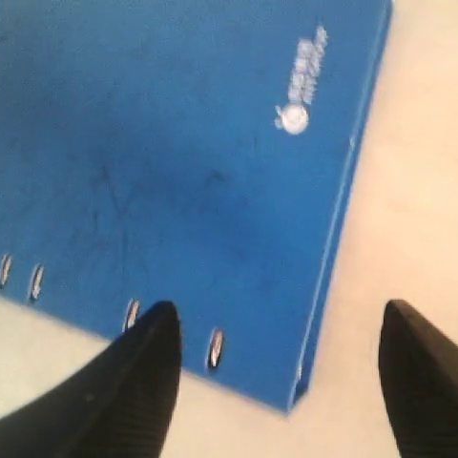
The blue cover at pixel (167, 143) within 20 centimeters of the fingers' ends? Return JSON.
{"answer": true}
